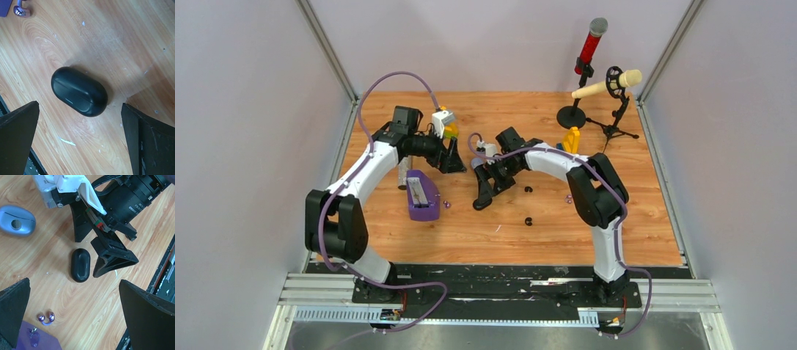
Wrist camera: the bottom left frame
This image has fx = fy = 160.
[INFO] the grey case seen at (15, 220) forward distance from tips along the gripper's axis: 13 centimeters.
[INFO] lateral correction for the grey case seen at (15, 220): Left.
